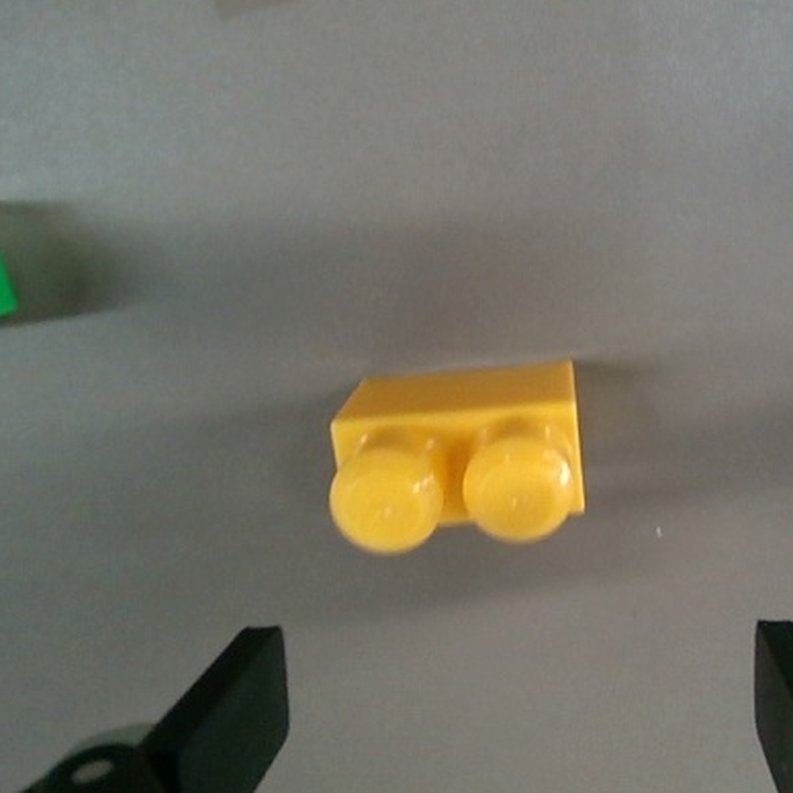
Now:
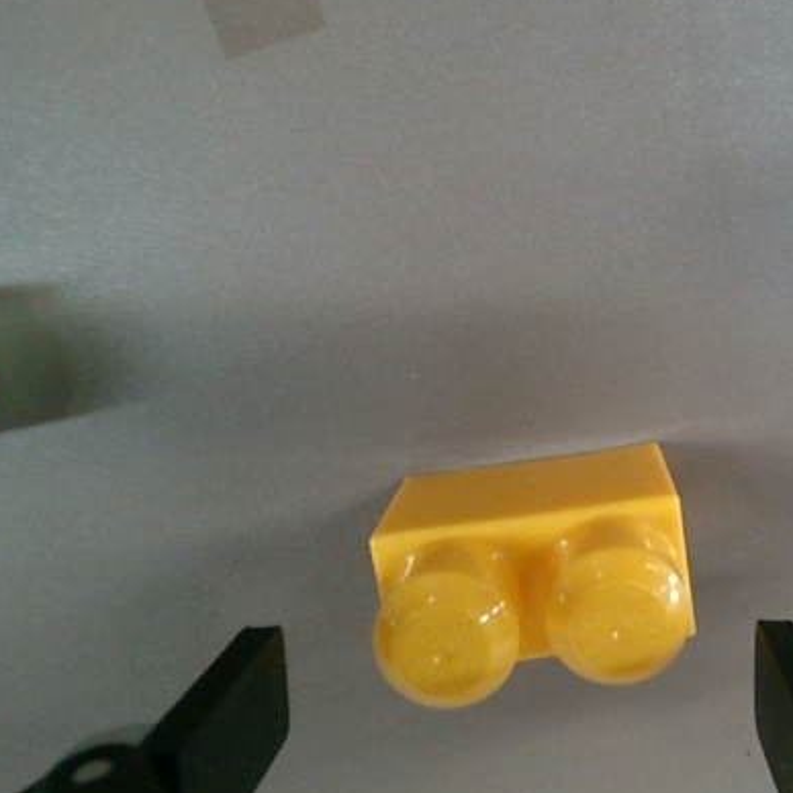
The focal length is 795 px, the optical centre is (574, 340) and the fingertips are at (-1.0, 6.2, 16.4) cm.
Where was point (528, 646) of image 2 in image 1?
[449, 510]
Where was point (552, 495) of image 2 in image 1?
[478, 397]
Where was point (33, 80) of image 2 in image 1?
[53, 28]
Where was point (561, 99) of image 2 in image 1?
[503, 71]
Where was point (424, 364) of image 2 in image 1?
[381, 286]
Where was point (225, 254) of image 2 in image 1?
[216, 184]
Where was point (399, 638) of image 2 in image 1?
[350, 499]
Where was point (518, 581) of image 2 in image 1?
[445, 460]
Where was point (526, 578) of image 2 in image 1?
[452, 458]
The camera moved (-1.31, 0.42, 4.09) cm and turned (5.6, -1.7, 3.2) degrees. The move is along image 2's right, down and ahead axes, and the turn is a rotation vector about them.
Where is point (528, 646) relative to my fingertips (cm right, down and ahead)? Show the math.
Match in image 1: (449, 510)
Lens distortion: small
Without the rotation = (449, 510) rotated by (-5.6, 1.7, -3.2) degrees = (482, 599)
Disparity in y = 599 − 646 = -47 px
Pixels from centre = 599 − 340 = 259 px
Depth = (focal length × move down − pixels from centre × move ahead) ÷ disparity = (795 × 0.42 − 259 × 4.09) ÷ (-47) = (333.9 − 1059.31) ÷ (-47) = -725.41 ÷ (-47) = 15.4 cm
Right of the camera = (x − centre x) × depth ÷ focal length = (528 − 574) × 15.4 ÷ 795 = -0.9 cm
Down from the camera = (y − centre y) × depth ÷ focal length = (646 − 340) × 15.4 ÷ 795 = 5.9 cm
From the fingertips = (right, down, depth) − fingertips = (-0.9, 5.9, 15.4) − (-1.0, 6.2, 16.4) = (0.1, -0.3, -1.0) cm
If I closed now, would that point be between the fingertips? yes
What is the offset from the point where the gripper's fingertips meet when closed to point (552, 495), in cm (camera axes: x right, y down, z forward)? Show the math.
Match in image 1: (478, 397)
Lens distortion: small
Without the rotation = (478, 397) rotated by (-5.6, 1.7, -3.2) degrees = (506, 480)
Disparity in x = 506 − 552 = -46 px
Pixels from centre = 506 − 574 = -68 px
Depth = (focal length × move right − pixels from centre × move ahead) ÷ disparity = (795 × (-1.31) − (-68) × 4.09) ÷ (-46) = (-1041.45 − (-278.12)) ÷ (-46) = -763.33 ÷ (-46) = 16.6 cm
Right of the camera = (x − centre x) × depth ÷ focal length = (552 − 574) × 16.6 ÷ 795 = -0.5 cm
Down from the camera = (y − centre y) × depth ÷ focal length = (495 − 340) × 16.6 ÷ 795 = 3.2 cm
From the fingertips = (right, down, depth) − fingertips = (-0.5, 3.2, 16.6) − (-1.0, 6.2, 16.4) = (0.5, -3.0, 0.2) cm
If I closed now, would that point be between the fingertips? no
